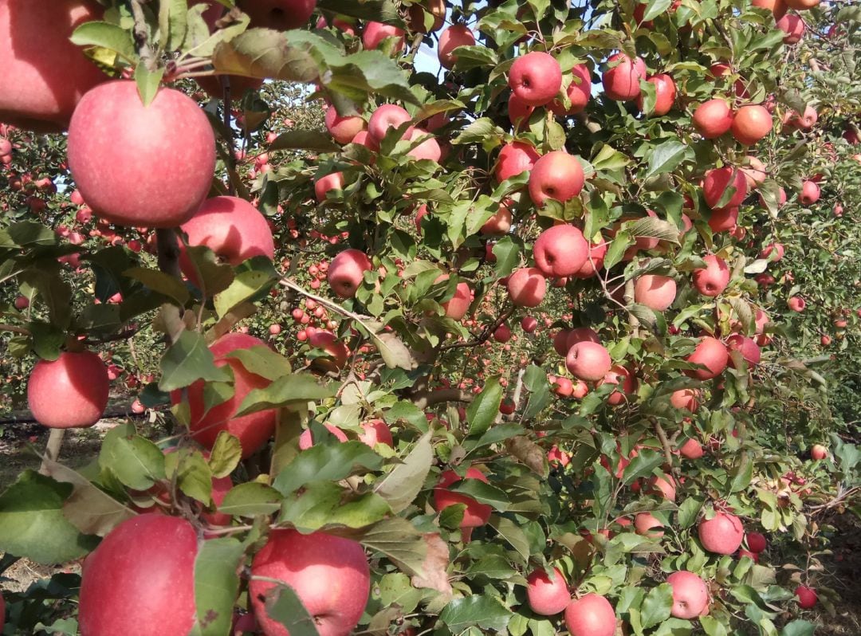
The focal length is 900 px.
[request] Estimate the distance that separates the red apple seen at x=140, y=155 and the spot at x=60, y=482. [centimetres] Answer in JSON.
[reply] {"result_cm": 19.7}
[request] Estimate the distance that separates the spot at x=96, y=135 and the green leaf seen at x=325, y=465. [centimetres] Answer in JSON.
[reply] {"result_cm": 24.4}
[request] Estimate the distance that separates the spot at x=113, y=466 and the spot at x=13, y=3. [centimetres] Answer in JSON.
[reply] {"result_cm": 28.6}
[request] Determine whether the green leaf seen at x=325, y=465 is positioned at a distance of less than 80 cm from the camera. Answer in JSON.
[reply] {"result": true}
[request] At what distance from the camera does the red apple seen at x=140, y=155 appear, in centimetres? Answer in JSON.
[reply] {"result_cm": 52.9}
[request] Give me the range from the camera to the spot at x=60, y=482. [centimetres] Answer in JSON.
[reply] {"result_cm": 53.1}
